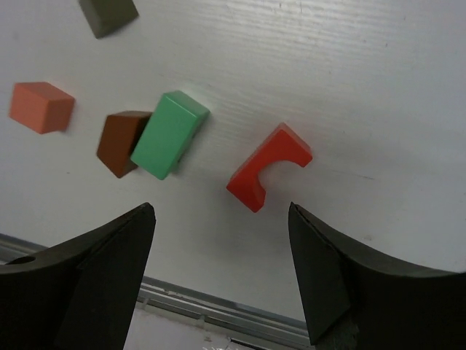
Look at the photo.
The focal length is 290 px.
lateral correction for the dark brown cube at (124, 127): left
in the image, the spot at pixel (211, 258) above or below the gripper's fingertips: below
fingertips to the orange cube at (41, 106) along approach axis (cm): 9.4
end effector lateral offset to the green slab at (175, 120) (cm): 3.4 to the left
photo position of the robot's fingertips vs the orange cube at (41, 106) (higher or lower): lower
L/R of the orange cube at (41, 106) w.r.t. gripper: left
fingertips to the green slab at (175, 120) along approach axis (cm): 7.4
